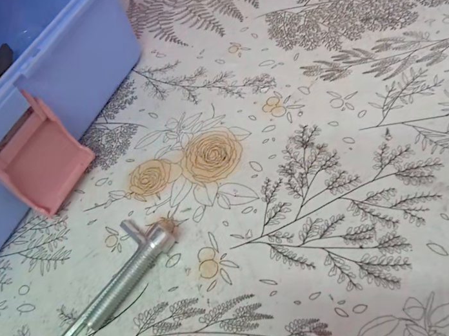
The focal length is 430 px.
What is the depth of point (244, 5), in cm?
35.2
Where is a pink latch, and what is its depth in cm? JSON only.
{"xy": [42, 161], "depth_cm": 26.3}
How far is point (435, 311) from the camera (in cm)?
19.5
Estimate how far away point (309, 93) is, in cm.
28.4
